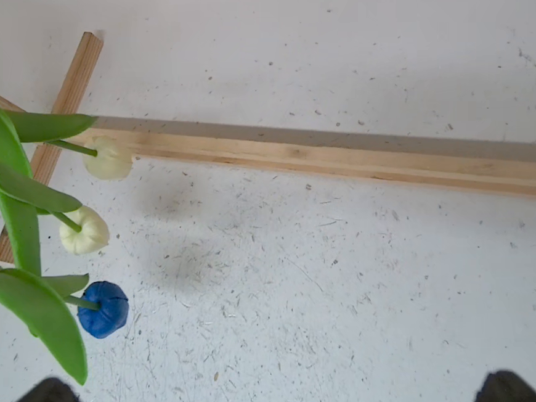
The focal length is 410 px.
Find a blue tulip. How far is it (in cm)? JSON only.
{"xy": [101, 322], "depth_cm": 29.2}
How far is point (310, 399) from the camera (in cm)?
31.0
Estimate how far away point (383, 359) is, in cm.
30.2
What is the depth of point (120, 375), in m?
0.368
